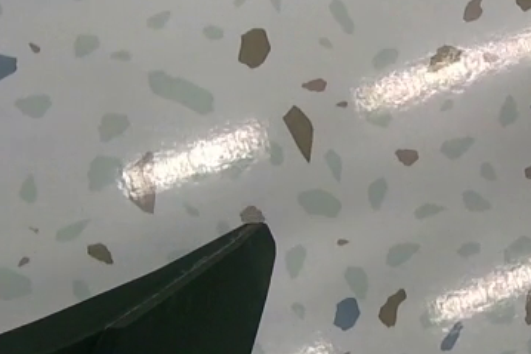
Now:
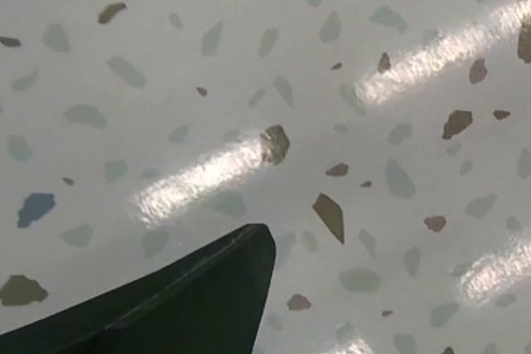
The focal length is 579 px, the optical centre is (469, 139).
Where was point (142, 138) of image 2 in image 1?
[120, 18]
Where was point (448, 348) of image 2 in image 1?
[401, 290]
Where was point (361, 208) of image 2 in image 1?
[333, 128]
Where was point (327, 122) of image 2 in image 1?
[312, 34]
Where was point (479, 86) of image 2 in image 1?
[472, 25]
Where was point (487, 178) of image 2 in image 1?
[467, 119]
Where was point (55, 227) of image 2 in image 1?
[12, 93]
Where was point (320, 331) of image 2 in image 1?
hidden
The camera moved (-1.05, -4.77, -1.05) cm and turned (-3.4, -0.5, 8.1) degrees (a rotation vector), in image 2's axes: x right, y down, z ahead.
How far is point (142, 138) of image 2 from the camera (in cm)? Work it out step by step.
In image 1: (120, 18)
Lens distortion: small
Corrected for the turn = (120, 18) rotated by (3.4, 0.5, -8.1) degrees = (107, 33)
Parallax in y = 33 - 138 = -105 px
Pixels from centre = 33 - 139 = -106 px
Depth = (focal length · move down - pixels from centre · move ahead) / parallax = (579 · (-4.77) - (-106) · (-1.05)) / (-105) = (-2761.83 - 111.3) / (-105) = -2873.13 / (-105) = 27.4 cm
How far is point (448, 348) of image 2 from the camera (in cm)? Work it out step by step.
In image 1: (401, 290)
Lens distortion: small
Corrected for the turn = (401, 290) rotated by (3.4, 0.5, -8.1) degrees = (426, 261)
Parallax in y = 261 - 348 = -87 px
Pixels from centre = 261 - 139 = 122 px
Depth = (focal length · move down - pixels from centre · move ahead) / parallax = (579 · (-4.77) - 122 · (-1.05)) / (-87) = (-2761.83 - (-128.1)) / (-87) = -2633.73 / (-87) = 30.3 cm
